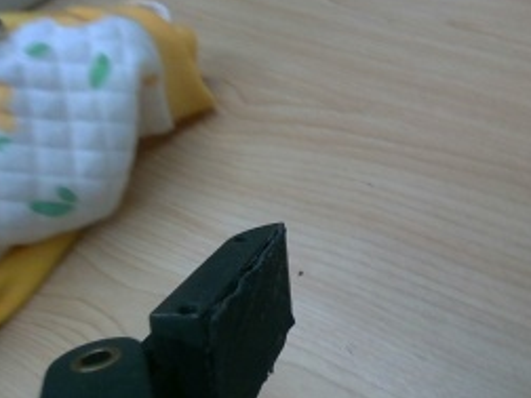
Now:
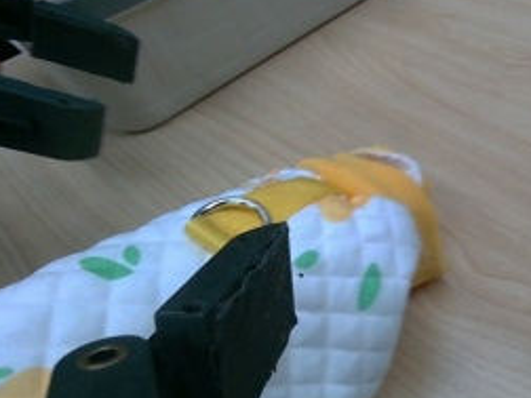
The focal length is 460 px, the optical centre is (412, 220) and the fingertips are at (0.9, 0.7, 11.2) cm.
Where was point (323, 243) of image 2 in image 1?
[53, 39]
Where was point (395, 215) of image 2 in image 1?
[125, 27]
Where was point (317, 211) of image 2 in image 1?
[51, 21]
